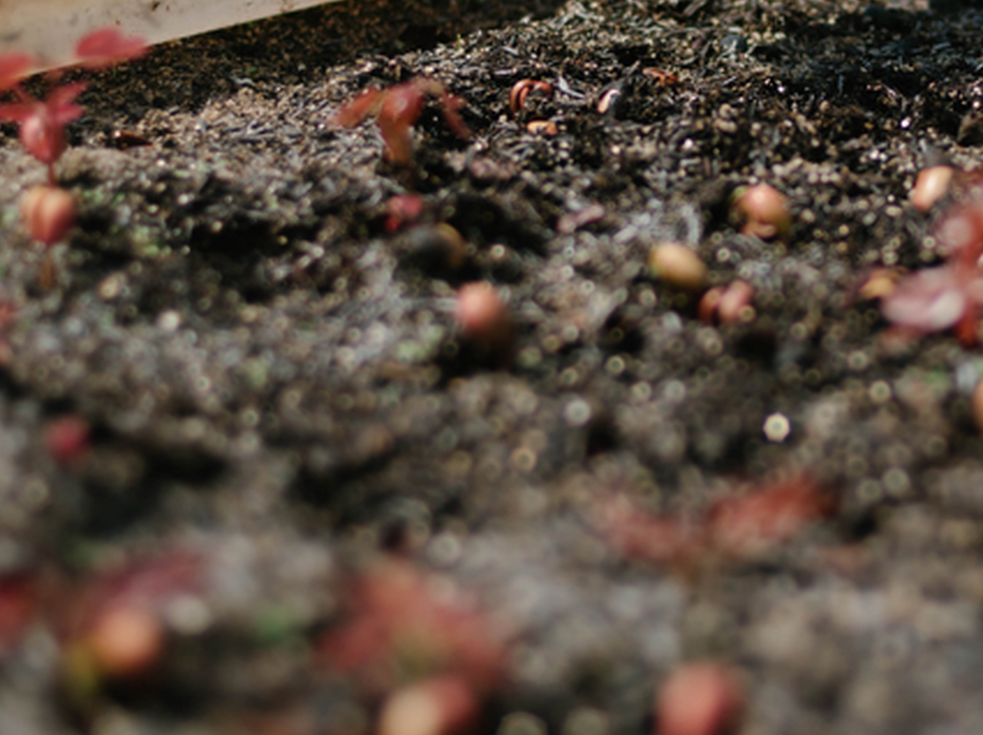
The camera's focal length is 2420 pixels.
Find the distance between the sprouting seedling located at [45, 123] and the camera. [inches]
32.6in
